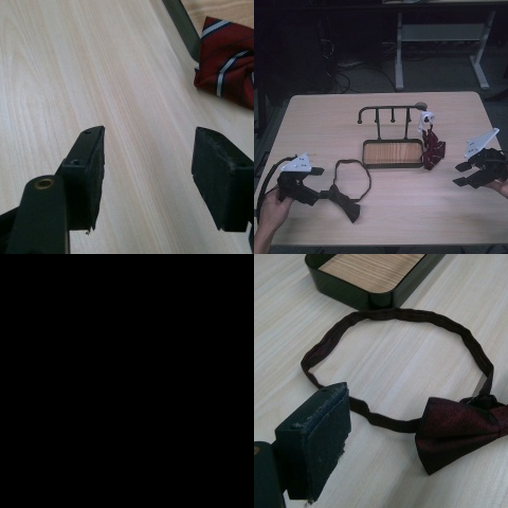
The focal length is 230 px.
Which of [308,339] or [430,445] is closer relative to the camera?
[430,445]

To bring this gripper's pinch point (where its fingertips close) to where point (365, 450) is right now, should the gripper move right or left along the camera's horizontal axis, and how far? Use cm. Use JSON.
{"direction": "left", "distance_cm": 3.8}

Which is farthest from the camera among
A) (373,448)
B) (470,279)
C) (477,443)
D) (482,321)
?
(470,279)

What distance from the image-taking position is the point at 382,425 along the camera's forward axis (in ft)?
0.555

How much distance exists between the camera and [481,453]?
0.520ft

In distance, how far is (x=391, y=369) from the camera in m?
0.199

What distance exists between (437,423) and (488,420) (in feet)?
0.115

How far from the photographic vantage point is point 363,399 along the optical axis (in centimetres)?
18.7

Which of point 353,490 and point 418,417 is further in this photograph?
point 418,417

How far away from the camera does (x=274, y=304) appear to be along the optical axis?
0.246 meters

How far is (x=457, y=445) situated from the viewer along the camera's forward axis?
0.459 ft

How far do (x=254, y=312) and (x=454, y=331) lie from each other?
19.3 centimetres

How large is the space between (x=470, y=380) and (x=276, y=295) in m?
0.210

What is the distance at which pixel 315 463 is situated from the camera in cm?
7.5

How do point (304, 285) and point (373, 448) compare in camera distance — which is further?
point (304, 285)

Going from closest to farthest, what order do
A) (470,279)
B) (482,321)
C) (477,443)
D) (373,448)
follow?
1. (477,443)
2. (373,448)
3. (482,321)
4. (470,279)

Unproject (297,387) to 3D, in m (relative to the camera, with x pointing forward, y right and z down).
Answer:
(0.198, -0.066, 0.005)

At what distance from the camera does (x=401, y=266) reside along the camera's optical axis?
25.2cm

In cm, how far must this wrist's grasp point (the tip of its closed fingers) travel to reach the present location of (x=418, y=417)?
6.9

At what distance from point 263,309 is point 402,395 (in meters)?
0.164

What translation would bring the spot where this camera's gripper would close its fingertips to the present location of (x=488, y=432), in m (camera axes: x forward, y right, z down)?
(0.024, 0.039, 0.024)

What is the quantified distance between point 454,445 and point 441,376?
0.226ft

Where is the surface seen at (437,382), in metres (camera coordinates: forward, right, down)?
(0.189, 0.048, 0.001)

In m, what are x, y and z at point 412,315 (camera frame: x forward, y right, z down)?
(0.218, 0.030, -0.063)

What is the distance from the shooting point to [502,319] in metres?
0.219

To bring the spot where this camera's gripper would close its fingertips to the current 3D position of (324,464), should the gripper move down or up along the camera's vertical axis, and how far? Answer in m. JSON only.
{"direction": "down", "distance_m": 0.020}
